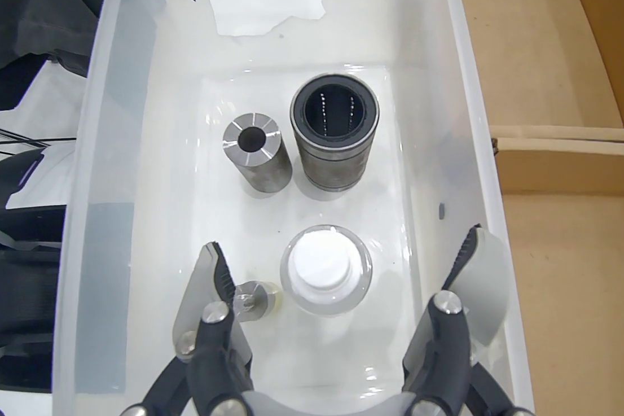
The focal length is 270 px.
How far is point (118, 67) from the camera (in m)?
0.14
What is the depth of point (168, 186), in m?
0.22
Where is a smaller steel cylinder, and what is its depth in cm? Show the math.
Location: (253, 146)
Edges: (235, 119), (287, 183)
Apparent size = √((287 − 235)² + (183 − 119)²) = 82 px
Real size ≈ 5.6 cm
Distance = focal length × real size ÷ apparent size = 270 × 5.6 ÷ 82 = 18.4 cm
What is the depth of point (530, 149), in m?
0.15
